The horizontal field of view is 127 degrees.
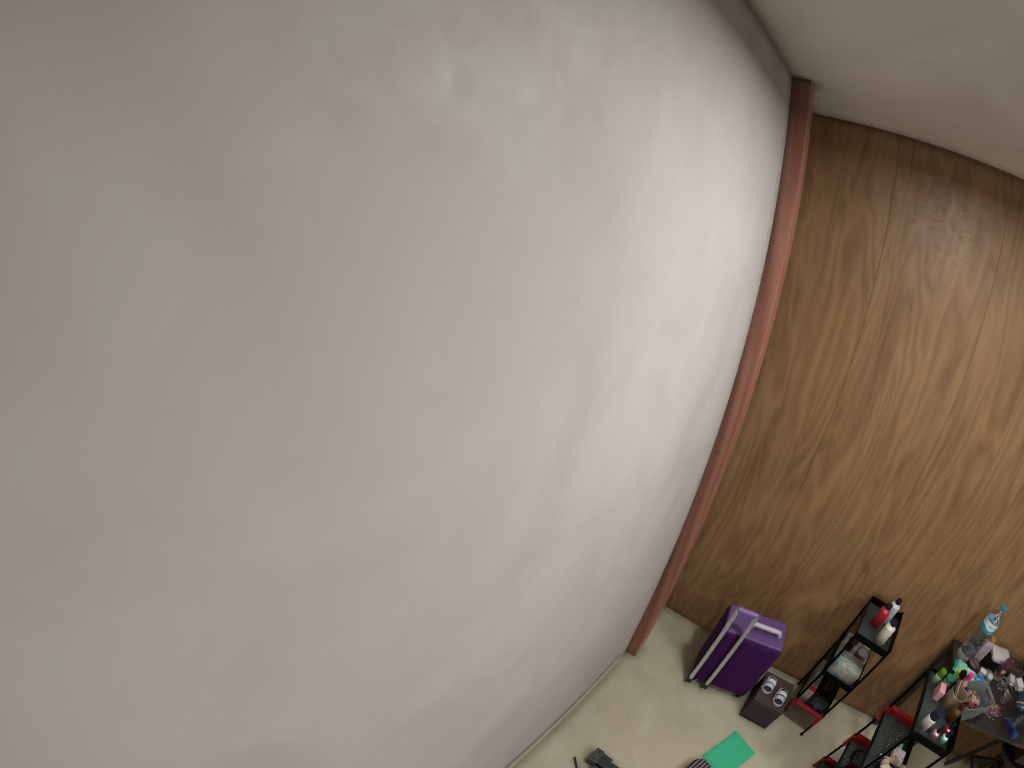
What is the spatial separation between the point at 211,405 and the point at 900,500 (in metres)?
2.096

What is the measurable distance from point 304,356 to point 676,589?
8.057ft

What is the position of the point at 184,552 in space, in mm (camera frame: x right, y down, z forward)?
(-246, 127, 269)

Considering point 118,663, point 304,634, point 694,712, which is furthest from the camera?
point 694,712

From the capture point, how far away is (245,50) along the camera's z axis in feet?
0.613

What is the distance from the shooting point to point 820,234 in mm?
1370

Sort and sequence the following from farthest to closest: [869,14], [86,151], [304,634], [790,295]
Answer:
[790,295] → [869,14] → [304,634] → [86,151]

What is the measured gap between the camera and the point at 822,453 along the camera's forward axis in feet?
5.101

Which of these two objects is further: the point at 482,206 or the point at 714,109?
the point at 714,109

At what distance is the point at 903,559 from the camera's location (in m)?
1.337

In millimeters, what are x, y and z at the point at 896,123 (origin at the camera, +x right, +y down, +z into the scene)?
(1249, -846, 951)

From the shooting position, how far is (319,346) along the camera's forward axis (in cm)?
31.0

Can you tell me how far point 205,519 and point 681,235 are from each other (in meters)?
0.733

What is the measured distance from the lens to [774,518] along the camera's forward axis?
1.758m

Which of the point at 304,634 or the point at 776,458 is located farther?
the point at 776,458

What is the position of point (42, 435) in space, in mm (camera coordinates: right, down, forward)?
(-279, 31, 170)

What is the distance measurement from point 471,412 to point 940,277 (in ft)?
5.580

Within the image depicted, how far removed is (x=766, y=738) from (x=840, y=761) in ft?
1.526

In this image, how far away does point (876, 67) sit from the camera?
65.9cm

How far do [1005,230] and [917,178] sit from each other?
384mm

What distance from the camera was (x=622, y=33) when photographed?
40.9cm

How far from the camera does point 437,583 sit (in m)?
0.532

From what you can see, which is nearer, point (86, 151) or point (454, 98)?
point (86, 151)
